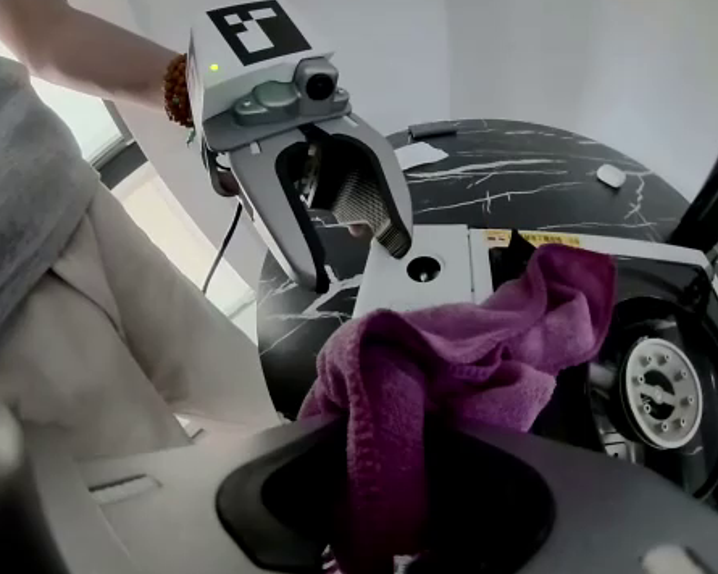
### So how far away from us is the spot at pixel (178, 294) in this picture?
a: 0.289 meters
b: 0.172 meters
a

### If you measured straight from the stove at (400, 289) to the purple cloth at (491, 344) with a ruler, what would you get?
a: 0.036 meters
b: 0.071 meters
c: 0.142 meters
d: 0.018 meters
b

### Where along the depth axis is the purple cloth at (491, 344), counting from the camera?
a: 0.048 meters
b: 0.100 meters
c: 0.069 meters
b

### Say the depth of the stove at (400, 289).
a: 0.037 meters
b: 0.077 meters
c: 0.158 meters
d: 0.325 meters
c

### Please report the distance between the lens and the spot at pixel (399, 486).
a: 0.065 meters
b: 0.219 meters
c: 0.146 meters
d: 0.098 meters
a

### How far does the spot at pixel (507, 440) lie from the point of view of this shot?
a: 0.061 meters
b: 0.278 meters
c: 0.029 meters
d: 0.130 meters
a

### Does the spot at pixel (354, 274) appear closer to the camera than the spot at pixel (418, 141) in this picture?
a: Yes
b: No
a

